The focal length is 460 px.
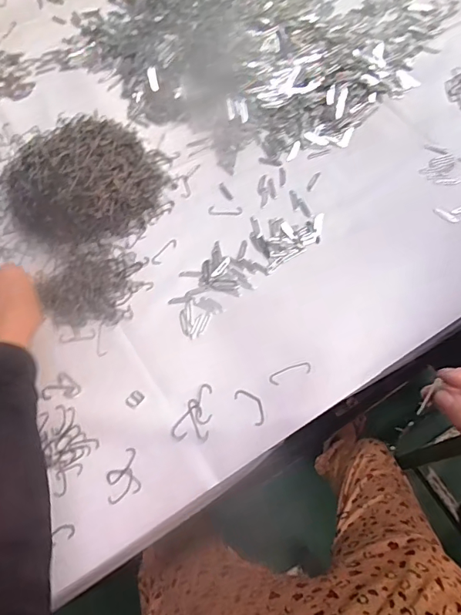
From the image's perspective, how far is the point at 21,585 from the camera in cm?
30.4

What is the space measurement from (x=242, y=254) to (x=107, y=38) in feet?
1.606

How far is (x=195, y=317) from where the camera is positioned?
0.566 m

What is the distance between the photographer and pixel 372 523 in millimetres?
611

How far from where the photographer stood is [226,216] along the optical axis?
2.060ft

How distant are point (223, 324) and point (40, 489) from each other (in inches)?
10.70

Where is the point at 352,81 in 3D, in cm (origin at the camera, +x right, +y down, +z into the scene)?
(18.4, -34.0, 69.9)

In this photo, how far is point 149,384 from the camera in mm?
531

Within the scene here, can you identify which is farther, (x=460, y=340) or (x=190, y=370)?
(x=460, y=340)

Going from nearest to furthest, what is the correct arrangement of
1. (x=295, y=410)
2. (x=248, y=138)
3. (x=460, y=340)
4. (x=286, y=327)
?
(x=295, y=410)
(x=286, y=327)
(x=248, y=138)
(x=460, y=340)

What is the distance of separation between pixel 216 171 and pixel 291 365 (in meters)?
0.304

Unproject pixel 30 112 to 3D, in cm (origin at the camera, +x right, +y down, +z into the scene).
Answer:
(-31.7, -31.0, 73.7)

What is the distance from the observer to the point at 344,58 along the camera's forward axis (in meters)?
0.706

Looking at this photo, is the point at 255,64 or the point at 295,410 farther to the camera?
the point at 255,64

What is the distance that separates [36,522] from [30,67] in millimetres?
729

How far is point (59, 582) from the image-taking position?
0.446 meters

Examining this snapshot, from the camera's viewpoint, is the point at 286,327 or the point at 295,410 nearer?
the point at 295,410

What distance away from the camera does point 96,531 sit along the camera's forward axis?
1.549 ft

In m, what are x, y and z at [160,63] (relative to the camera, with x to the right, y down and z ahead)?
(-0.108, -0.378, 0.719)

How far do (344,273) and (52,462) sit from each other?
0.405 metres

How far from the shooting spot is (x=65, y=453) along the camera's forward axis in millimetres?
503

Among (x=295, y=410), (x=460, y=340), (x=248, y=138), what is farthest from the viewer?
(x=460, y=340)

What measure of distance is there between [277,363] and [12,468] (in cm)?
29.6
